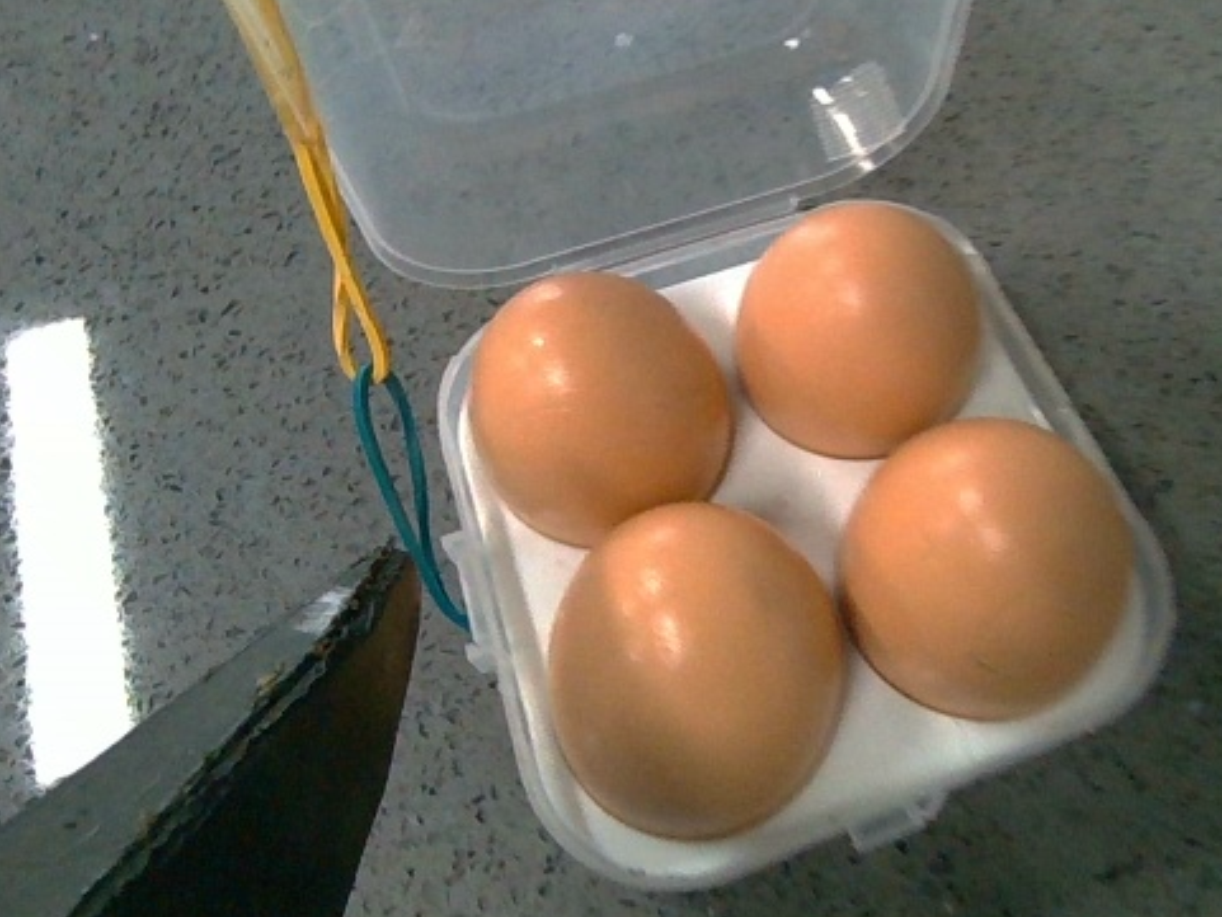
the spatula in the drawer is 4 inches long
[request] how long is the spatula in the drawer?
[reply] 4 inches
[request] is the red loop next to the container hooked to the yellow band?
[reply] the loop is teal, not red, and yes, it's hooked to the yellow band
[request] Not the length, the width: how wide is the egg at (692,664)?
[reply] 4.2 centimetres
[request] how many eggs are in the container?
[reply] There are four eggs.
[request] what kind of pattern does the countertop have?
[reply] dark speckles on grey
